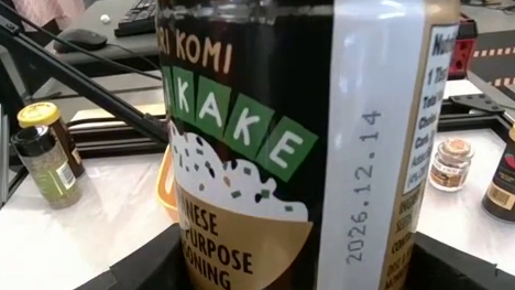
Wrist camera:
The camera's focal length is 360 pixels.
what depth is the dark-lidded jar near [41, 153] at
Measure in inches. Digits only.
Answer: 16.9
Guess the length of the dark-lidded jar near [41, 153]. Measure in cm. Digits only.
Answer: 11.0
